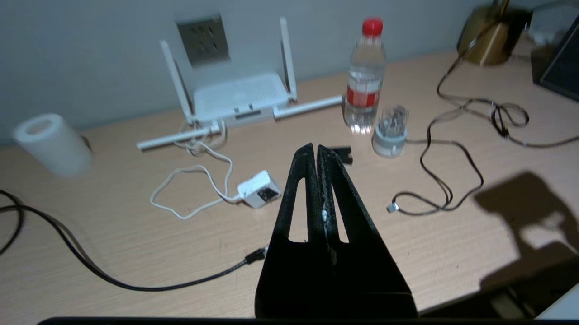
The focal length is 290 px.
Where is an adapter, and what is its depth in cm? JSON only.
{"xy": [259, 195], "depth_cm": 48.7}
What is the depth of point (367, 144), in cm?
58.6
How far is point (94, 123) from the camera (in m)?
0.68
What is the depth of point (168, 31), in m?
0.57
